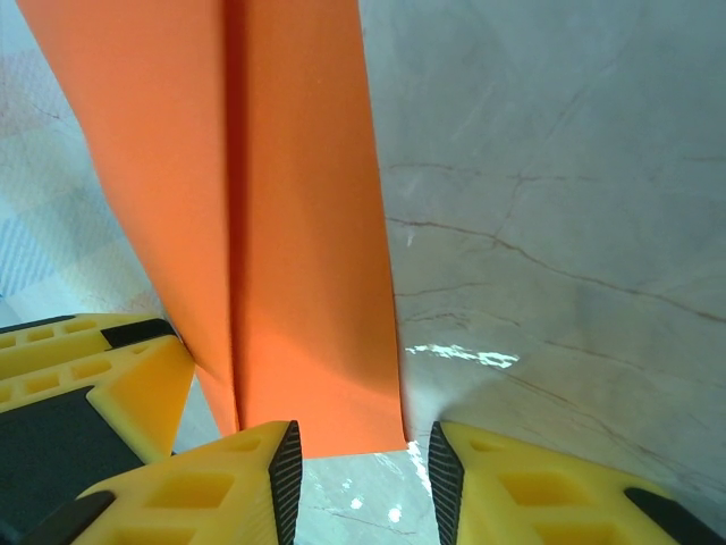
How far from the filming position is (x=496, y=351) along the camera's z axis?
69mm

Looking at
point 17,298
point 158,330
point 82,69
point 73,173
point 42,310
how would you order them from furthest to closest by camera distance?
point 17,298, point 42,310, point 158,330, point 73,173, point 82,69

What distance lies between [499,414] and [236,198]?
2.55 inches

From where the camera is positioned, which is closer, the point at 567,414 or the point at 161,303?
the point at 567,414

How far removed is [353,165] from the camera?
66 millimetres

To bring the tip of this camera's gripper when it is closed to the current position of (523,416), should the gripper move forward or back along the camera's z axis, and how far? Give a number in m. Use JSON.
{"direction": "back", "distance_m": 0.019}

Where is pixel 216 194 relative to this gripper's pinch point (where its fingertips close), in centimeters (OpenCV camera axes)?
(-3.1, -5.2, 0.1)

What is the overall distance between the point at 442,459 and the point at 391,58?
66 millimetres

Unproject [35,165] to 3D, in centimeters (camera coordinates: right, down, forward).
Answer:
(-12.0, -4.1, 16.4)

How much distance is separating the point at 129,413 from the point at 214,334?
3.1 centimetres

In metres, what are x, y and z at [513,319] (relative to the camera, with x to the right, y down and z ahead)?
(0.022, 0.006, 0.064)

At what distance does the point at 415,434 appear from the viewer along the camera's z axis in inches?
3.89

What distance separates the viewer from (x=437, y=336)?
7.6 cm

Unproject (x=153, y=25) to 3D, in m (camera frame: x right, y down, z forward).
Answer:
(-0.035, -0.043, 0.077)

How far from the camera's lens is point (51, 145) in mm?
141

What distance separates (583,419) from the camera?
0.07 meters

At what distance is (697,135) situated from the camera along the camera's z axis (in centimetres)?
3.9

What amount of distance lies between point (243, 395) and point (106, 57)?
103mm

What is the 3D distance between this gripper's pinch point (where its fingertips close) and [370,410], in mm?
12

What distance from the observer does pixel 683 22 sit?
0.04m

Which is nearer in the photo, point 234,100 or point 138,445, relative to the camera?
point 234,100

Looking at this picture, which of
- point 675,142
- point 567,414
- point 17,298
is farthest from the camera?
point 17,298

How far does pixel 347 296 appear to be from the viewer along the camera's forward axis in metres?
0.09

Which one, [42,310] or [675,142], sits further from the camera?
[42,310]

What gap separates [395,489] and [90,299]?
192 mm

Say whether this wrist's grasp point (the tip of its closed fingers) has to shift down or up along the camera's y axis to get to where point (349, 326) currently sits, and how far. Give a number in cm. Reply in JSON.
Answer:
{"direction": "up", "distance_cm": 2.5}

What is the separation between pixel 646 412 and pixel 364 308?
46 mm
